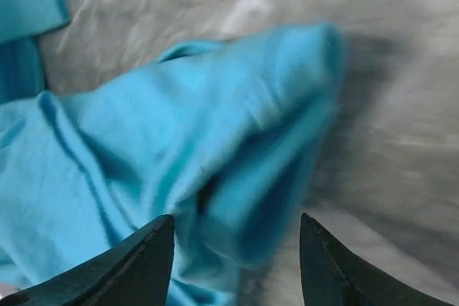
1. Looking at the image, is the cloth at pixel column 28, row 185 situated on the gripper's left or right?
left
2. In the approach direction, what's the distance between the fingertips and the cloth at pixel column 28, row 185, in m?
~0.054 m
